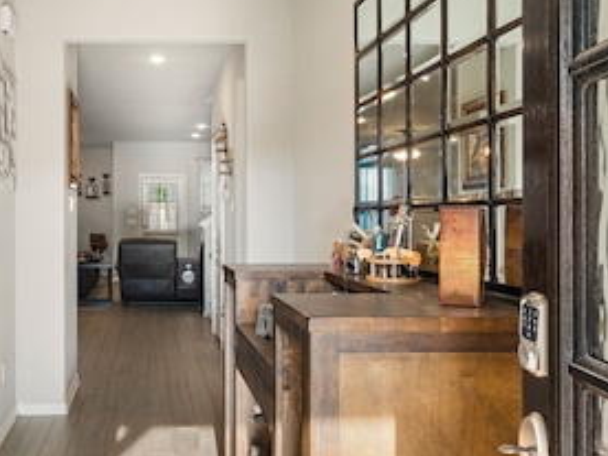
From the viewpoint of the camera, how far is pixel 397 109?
2379 mm

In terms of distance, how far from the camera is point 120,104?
714 cm

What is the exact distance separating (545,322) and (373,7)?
6.64ft

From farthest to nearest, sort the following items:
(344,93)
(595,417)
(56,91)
(56,91), (344,93), (595,417)

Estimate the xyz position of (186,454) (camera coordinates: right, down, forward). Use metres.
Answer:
(-0.61, 1.15, 3.10)

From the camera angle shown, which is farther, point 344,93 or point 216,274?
point 216,274

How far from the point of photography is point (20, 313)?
3.47m

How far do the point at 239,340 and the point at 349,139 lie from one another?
1115 millimetres

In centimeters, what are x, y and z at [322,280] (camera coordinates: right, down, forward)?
(5, 19, 230)

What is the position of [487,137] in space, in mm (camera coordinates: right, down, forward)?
(457, -239, 1806)

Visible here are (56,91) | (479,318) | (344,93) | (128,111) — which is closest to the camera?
(479,318)

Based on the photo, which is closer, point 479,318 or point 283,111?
point 479,318

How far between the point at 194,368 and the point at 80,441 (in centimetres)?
168

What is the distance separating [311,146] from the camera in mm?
3378

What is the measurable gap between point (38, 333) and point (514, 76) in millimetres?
2932

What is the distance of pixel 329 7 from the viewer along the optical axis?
10.3 feet

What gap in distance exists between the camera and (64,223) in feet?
12.1

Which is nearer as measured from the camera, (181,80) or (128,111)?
(181,80)

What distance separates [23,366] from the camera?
3.48 meters

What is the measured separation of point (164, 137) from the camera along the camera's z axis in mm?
10020

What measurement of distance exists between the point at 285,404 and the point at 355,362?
355mm

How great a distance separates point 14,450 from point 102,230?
7647 mm

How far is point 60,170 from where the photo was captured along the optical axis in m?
3.56
